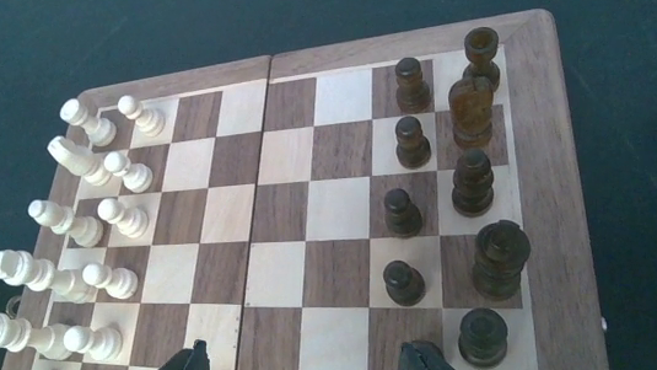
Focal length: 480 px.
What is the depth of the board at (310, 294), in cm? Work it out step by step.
Actual size ≈ 21.5 cm
Edges: (116, 325), (589, 252)
Apparent size = √((589 - 116)² + (325 - 252)²) = 479 px
Distance = focal length · actual size / apparent size = 480 · 21.5 / 479 = 21.5 cm
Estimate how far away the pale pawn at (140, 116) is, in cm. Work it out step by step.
Actual size ≈ 2.9 cm
Edges: (118, 104), (163, 128)
Apparent size = √((163 - 118)² + (128 - 104)²) = 51 px
Distance = focal length · actual size / apparent size = 480 · 2.9 / 51 = 27.3 cm
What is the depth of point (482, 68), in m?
0.206
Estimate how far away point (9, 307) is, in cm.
27.7
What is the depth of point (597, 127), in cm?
22.1
